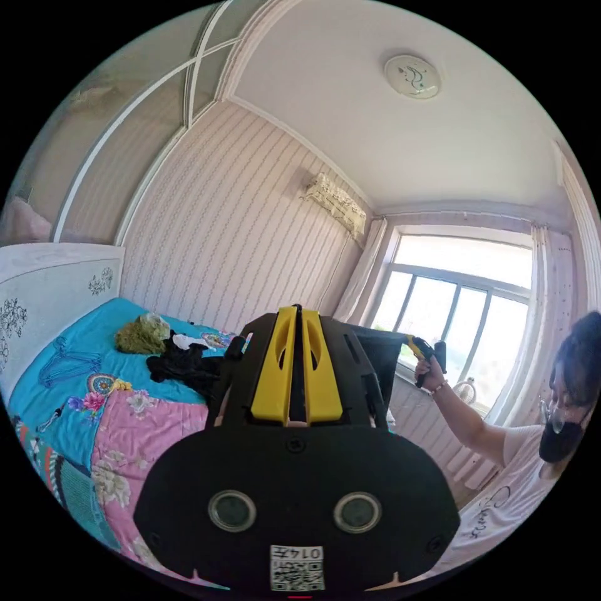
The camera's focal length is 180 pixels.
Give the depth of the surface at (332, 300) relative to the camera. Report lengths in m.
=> It's 2.97m away.
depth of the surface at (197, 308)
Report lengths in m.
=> 1.86m.
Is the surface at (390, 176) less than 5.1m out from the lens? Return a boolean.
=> True
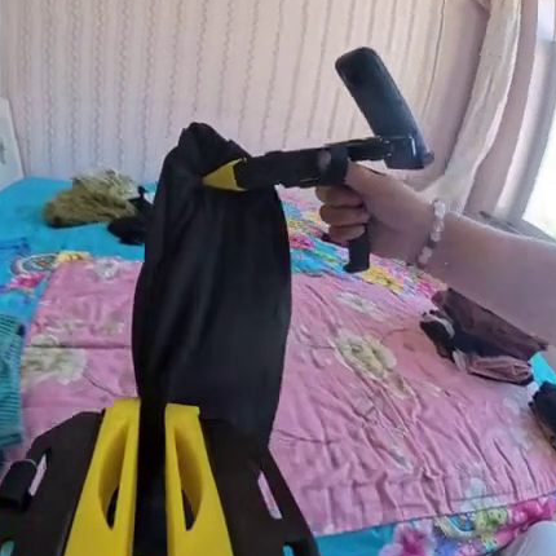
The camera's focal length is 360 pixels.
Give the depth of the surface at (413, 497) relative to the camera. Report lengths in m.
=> It's 0.61m away.
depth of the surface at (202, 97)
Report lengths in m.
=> 2.20m.
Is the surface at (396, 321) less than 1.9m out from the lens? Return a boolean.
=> True
